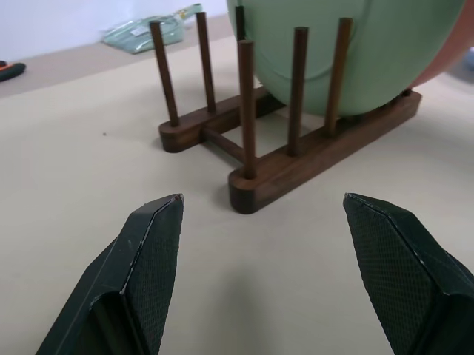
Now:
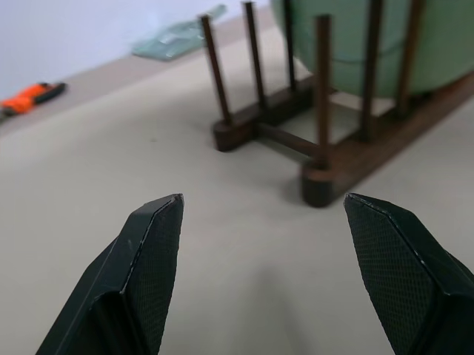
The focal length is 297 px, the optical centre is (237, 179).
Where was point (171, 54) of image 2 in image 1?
[139, 47]
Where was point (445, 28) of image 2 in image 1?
[365, 63]
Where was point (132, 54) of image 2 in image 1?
[101, 42]
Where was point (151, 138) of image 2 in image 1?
[102, 132]
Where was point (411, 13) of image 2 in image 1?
[338, 46]
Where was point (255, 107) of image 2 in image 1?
[202, 112]
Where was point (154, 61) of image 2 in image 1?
[122, 53]
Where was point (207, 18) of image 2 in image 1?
[157, 22]
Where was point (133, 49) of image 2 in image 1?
[103, 37]
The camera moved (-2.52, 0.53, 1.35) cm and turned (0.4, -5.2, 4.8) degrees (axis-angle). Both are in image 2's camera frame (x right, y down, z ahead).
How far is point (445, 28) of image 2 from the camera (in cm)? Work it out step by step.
In image 1: (365, 63)
Lens distortion: small
With the camera's turn undone = (365, 63) rotated by (-0.4, 5.2, -4.8) degrees = (387, 49)
Shift in x = 387 - 445 = -58 px
Pixels from centre = 387 - 237 = 150 px
Depth = (focal length × move right - pixels from centre × move ahead) / shift = (297 × (-2.52) - 150 × 1.35) / (-58) = (-748.44 - 202.5) / (-58) = -950.94 / (-58) = 16.4 cm
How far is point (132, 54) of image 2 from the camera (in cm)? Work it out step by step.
In image 1: (101, 42)
Lens distortion: small
With the camera's turn undone = (101, 42) rotated by (-0.4, 5.2, -4.8) degrees = (122, 60)
Shift in x = 122 - 132 = -10 px
Pixels from centre = 122 - 237 = -115 px
Depth = (focal length × move right - pixels from centre × move ahead) / shift = (297 × (-2.52) - (-115) × 1.35) / (-10) = (-748.44 - (-155.25)) / (-10) = -593.19 / (-10) = 59.3 cm
